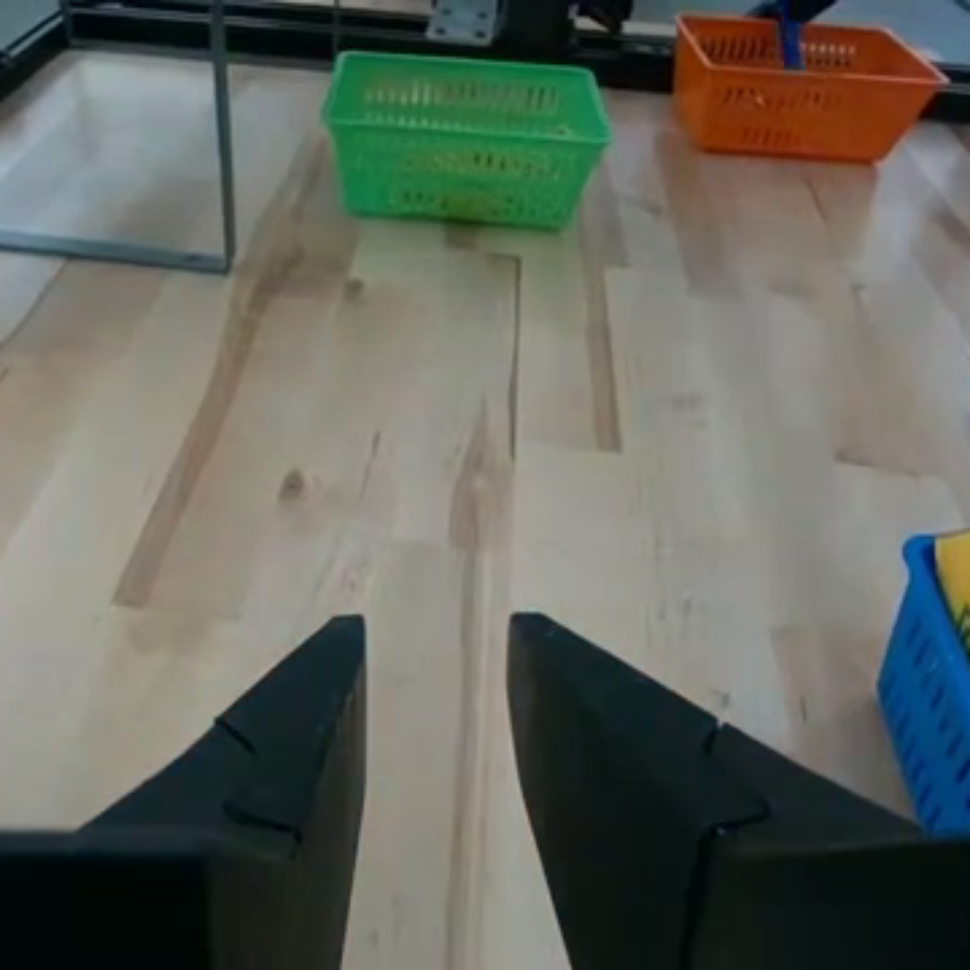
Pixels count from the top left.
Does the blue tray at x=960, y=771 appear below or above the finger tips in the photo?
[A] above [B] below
[B]
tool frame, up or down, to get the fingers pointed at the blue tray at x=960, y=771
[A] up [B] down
[B]
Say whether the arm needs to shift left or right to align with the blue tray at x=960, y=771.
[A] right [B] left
[A]
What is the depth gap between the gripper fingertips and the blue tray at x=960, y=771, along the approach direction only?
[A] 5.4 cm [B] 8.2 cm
[B]
